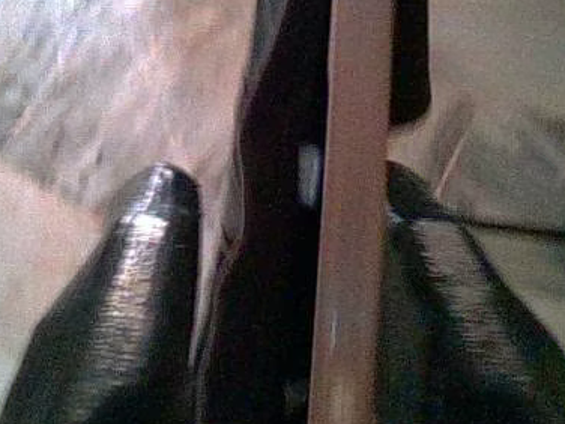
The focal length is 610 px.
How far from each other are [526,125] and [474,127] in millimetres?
78

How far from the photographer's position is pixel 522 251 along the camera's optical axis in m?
0.855

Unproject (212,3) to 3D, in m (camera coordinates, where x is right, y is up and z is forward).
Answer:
(-0.123, 0.370, 1.050)

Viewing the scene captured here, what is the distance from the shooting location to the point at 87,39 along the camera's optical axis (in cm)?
100.0

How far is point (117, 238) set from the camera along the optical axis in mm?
74

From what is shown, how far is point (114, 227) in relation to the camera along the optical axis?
0.253ft

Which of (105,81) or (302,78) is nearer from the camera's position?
(302,78)

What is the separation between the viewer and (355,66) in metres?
0.077

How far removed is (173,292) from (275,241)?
0.076ft

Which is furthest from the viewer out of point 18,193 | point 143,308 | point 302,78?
point 18,193

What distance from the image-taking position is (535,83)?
97.3 cm

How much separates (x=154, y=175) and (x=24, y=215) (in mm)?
826

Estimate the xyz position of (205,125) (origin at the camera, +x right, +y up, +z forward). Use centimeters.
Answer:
(-11.9, 13.3, 92.7)

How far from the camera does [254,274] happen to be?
88 mm

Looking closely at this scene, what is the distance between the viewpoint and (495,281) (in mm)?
71

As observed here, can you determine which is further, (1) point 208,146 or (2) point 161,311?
(1) point 208,146

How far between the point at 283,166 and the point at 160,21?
101.6cm
